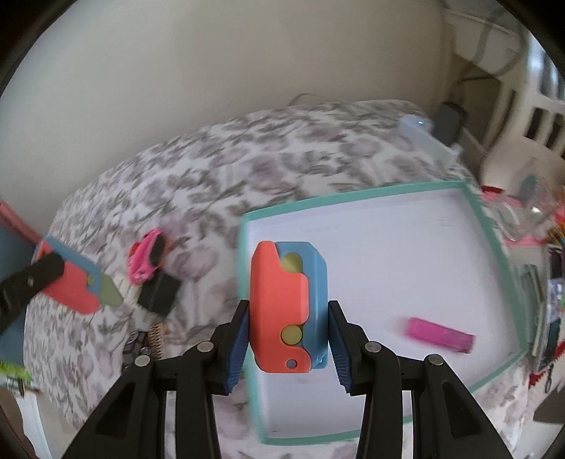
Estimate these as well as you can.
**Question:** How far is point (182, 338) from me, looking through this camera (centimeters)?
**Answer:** That's 20.8 centimeters.

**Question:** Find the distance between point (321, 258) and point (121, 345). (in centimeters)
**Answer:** Approximately 29.3 centimeters.

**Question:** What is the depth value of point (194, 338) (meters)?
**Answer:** About 0.206 meters from the camera.

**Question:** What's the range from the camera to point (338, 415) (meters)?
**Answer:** Looks like 0.148 meters.

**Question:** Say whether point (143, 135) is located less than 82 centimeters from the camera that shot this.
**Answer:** yes

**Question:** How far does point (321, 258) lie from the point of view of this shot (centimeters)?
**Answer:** Its depth is about 11.3 centimeters.

